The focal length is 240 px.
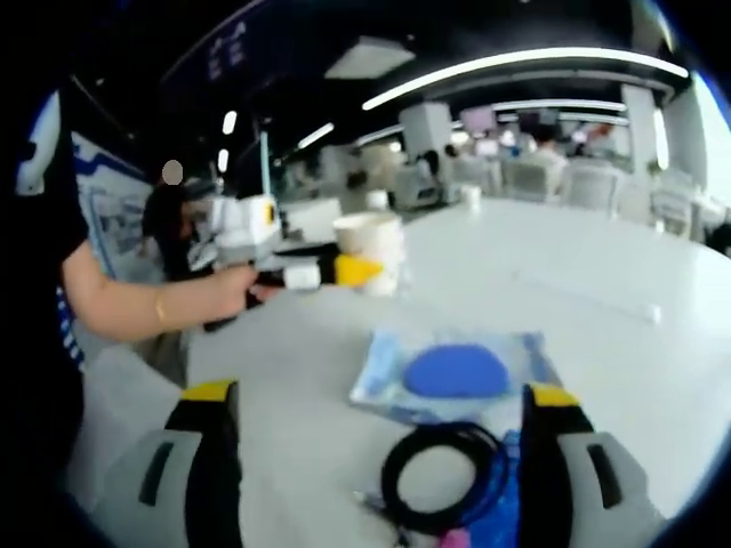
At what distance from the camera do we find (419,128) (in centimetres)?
480.3

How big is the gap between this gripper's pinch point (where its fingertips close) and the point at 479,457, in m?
0.122

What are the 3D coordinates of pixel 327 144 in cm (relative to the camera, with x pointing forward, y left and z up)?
(497.6, 111.9, 313.5)

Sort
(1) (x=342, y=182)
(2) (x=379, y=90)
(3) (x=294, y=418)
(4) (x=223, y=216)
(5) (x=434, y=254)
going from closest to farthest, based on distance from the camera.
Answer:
1. (4) (x=223, y=216)
2. (3) (x=294, y=418)
3. (5) (x=434, y=254)
4. (2) (x=379, y=90)
5. (1) (x=342, y=182)

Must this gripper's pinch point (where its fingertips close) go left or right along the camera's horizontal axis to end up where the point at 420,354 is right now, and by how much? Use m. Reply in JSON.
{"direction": "right", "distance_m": 0.041}

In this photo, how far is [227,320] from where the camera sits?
1.542 feet

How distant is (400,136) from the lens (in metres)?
4.925

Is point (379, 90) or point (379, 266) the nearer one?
point (379, 266)

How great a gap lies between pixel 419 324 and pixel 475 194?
0.668 m

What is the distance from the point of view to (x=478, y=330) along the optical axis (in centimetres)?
29.6

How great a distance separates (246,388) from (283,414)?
0.290 feet

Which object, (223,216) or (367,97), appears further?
(367,97)

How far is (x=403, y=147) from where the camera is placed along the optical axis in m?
5.003

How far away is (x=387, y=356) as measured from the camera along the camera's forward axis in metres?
0.277

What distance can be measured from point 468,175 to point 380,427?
2.825 m

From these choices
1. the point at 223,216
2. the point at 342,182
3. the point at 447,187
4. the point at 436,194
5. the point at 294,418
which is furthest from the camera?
the point at 342,182

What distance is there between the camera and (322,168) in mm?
5004

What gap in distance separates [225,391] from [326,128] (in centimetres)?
599.3

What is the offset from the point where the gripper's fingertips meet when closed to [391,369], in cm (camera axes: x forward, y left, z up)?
(13.8, -0.7, -4.8)

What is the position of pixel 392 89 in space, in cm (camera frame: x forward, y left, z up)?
(359.3, -32.3, 360.3)

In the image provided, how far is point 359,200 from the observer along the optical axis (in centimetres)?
517.8

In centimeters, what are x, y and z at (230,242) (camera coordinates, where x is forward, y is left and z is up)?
(22.0, 15.2, 3.8)

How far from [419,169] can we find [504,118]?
3203 millimetres

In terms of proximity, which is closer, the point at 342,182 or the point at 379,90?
the point at 379,90

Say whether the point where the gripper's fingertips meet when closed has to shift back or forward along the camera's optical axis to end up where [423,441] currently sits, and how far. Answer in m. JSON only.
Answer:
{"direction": "forward", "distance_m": 0.052}

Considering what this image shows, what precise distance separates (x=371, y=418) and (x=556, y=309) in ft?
0.966

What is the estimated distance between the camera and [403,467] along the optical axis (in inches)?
6.43
